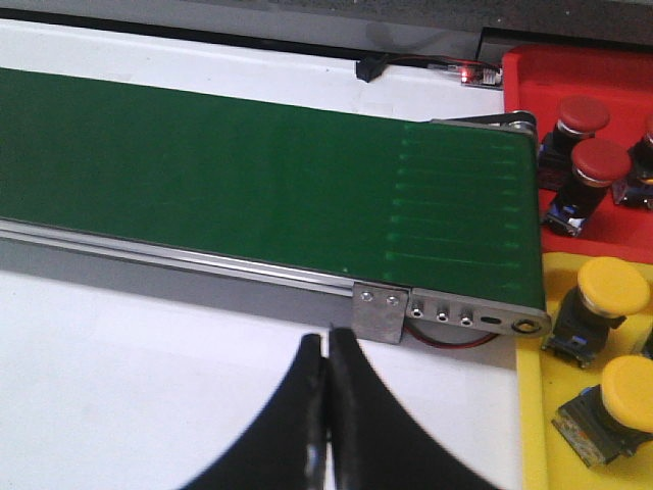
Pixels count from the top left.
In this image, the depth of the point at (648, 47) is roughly 48 centimetres.
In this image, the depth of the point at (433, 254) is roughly 31 centimetres.
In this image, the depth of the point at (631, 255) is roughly 36 centimetres.
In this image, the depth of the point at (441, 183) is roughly 34 centimetres.
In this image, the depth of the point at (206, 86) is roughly 53 centimetres.
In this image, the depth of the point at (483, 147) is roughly 36 centimetres.
